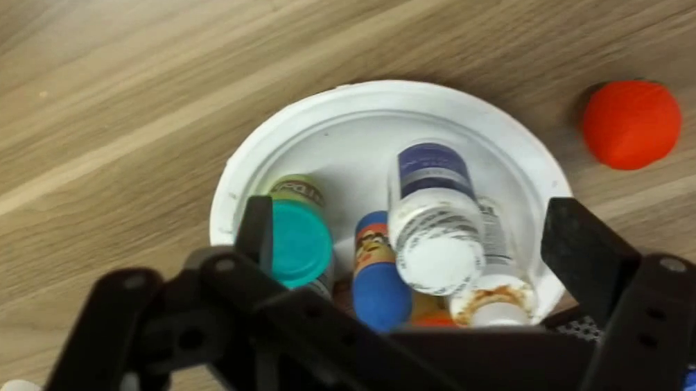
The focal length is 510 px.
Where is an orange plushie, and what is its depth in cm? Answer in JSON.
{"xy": [631, 125], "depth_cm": 24.2}
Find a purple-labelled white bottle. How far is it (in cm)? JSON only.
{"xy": [432, 168], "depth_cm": 26.0}
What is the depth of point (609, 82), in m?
0.271
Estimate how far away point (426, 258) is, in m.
0.230
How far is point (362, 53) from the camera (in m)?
0.278
